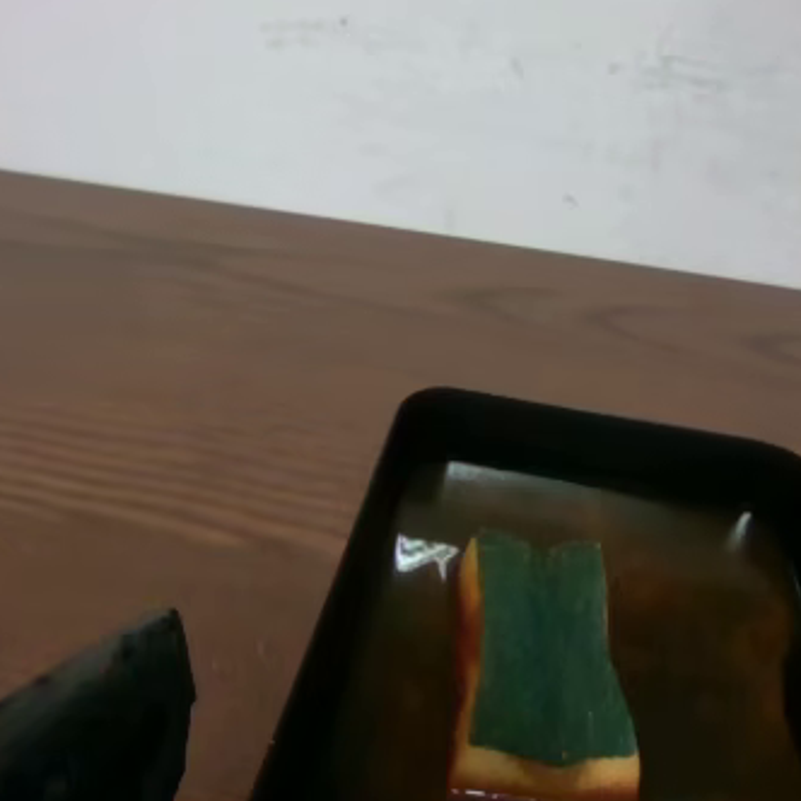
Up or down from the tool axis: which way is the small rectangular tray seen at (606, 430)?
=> Down
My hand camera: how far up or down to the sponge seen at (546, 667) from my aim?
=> Down: 11.8 centimeters
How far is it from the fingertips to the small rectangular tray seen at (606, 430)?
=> 26.4 centimeters
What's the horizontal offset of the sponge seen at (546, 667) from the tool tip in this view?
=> Right: 1.8 centimeters
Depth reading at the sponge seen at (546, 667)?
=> 24.6 centimeters
